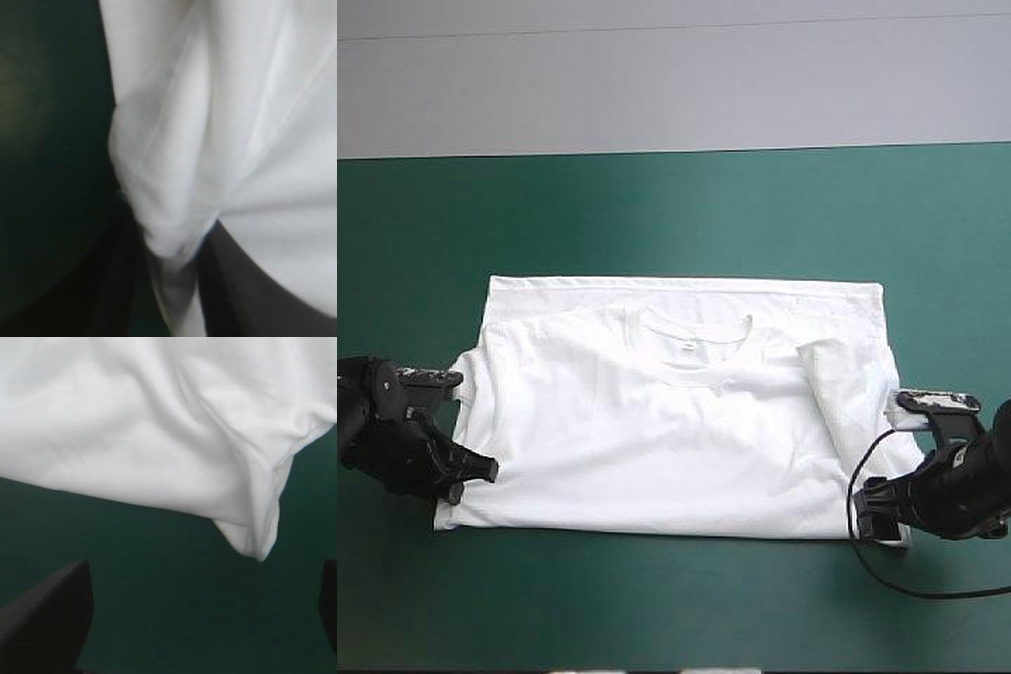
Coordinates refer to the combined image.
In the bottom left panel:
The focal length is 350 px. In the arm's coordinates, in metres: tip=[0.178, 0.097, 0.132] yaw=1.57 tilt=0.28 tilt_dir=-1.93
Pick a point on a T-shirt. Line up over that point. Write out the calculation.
T-shirt: pixel (151, 423)
Where the gripper would land: (230, 533)
Error right in the image ~ -0.041 m
Error up in the image ~ 0.050 m
Image right, in the arm's axes = (cos(yaw), sin(yaw)) = (cos(1.57), sin(1.57)) = (0.001, 1.000)
Image up, in the arm's axes = (-sin(yaw), cos(yaw)) = (-1.000, 0.001)
Move = error right * image right + error up * image up = -0.041 * (0.001, 1.000) + 0.050 * (-1.000, 0.001) = (-0.050, -0.041) m
Goal = tip + move = (0.178, 0.097) + (-0.050, -0.041) = (0.128, 0.056) m
Distance to move = sqrt((-0.050)**2 + (-0.041)**2) = 0.065 m
Lined up already (within 0.02 m)? 0.065 >= 0.02, so no
